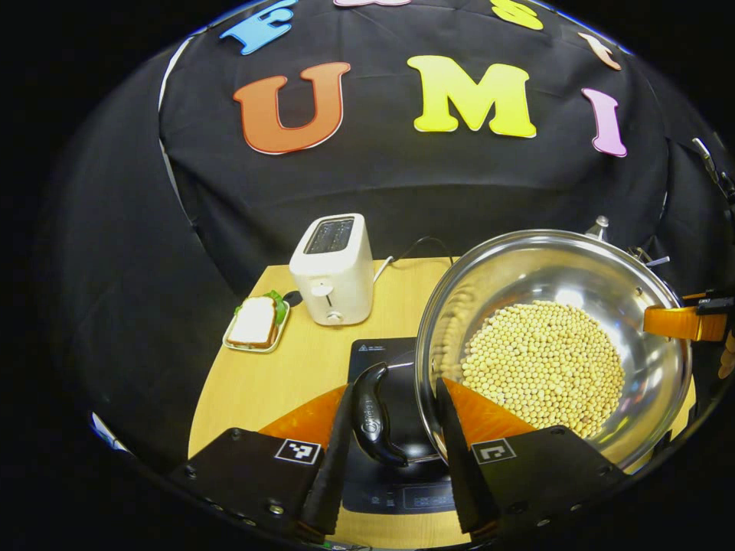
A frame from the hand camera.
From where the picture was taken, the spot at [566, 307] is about 7.4 in away.
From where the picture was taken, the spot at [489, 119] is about 16.9 in away.
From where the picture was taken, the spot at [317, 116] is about 17.7 in away.
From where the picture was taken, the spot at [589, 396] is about 4.6 in away.
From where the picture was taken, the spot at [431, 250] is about 25.9 in away.
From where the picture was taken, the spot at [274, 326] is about 17.3 in away.
